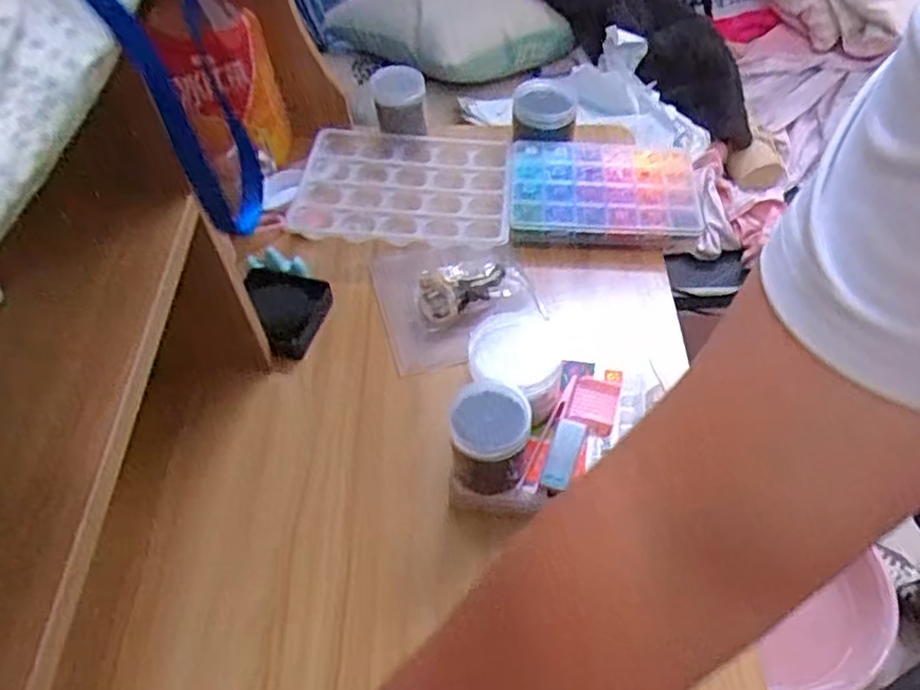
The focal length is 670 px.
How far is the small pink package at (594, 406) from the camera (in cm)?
52.7
